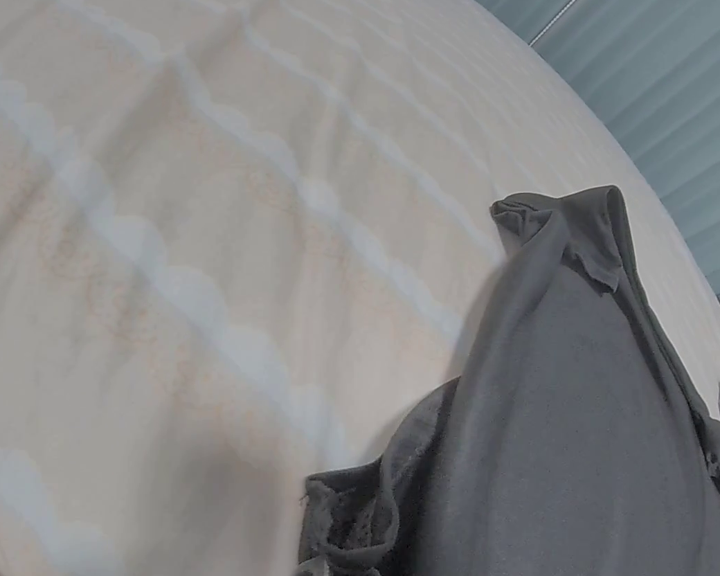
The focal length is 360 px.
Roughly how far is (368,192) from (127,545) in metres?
0.168

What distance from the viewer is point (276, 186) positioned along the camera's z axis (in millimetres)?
148

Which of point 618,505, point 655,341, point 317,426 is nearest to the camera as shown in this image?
point 317,426

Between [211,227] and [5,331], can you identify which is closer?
[5,331]

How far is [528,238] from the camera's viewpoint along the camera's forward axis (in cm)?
21.2

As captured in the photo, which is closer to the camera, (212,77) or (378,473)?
(378,473)

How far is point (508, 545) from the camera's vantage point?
0.366 ft

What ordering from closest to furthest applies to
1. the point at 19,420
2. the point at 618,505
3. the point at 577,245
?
the point at 19,420
the point at 618,505
the point at 577,245

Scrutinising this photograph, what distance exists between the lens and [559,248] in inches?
7.86

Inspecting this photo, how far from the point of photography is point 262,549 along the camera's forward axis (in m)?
0.078

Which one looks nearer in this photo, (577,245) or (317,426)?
(317,426)

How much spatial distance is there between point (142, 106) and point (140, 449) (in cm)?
14.0

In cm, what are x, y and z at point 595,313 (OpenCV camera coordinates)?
(17.7, 1.1, 24.8)

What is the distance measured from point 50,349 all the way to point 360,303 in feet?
0.343

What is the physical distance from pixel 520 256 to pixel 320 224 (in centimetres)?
10.3

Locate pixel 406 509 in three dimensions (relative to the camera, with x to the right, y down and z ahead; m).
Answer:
(0.016, 0.068, 0.097)

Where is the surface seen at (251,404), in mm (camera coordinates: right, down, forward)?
(-32, 33, 99)

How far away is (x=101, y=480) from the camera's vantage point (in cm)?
6.9

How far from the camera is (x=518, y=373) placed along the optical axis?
159mm

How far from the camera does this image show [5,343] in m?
0.072

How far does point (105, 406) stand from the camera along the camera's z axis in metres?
0.078

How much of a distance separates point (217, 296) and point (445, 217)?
0.133m

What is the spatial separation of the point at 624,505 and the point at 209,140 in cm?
29.7
